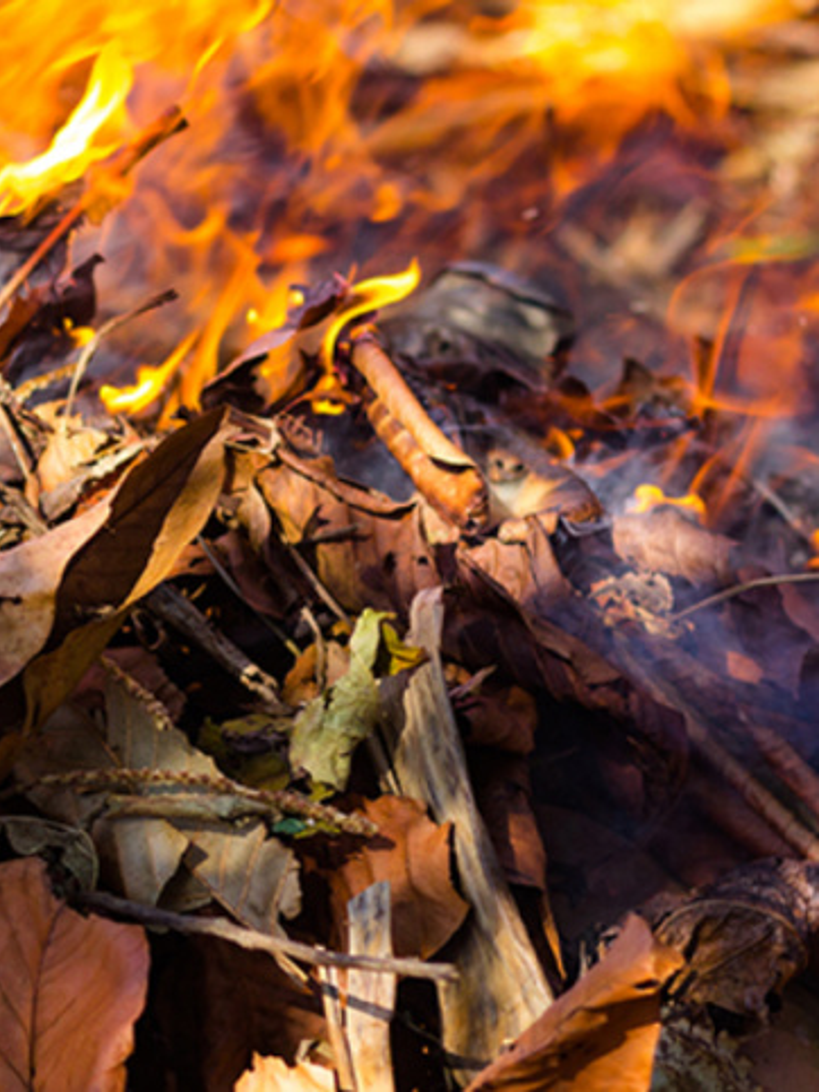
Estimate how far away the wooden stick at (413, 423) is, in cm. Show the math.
Edges: (348, 347), (484, 521)
Real size: about 4.2 cm
Size in pixels = sqrt((484 - 348)^2 + (521 - 347)^2) = 221 px
Focal length: about 5420 px
Depth = focal length * real size / size in pixels = 5420 * 4.2 / 221 = 103.0 cm
